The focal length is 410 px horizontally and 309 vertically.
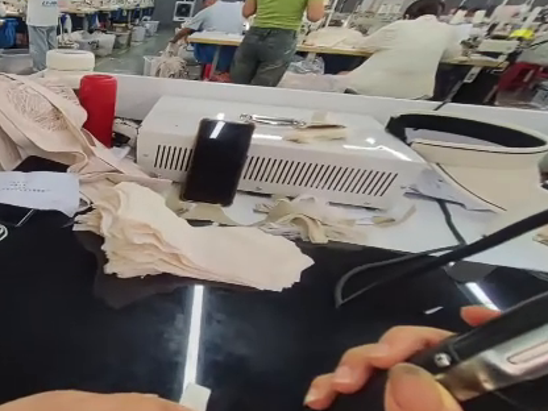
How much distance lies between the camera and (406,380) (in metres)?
0.168

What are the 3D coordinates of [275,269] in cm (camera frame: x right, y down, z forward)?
(0.0, 9.2, 47.9)

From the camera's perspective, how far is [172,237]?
425mm

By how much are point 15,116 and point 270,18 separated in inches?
91.61

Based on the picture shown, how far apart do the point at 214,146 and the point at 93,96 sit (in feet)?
0.824

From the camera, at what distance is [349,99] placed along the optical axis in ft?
2.997

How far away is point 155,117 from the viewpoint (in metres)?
0.635

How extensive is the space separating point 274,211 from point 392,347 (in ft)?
1.374

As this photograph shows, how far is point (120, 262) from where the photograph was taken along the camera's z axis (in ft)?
1.277

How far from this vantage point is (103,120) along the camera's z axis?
66.7 cm

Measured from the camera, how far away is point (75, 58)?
2.211ft

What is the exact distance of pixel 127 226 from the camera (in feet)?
1.242

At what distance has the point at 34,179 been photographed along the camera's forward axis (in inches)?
18.09

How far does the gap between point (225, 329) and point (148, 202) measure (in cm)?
77.5

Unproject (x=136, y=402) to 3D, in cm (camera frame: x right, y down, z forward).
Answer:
(-7.8, 16.0, 23.4)

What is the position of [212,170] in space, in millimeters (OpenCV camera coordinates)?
(-84, -66, 596)

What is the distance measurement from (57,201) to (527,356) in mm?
452
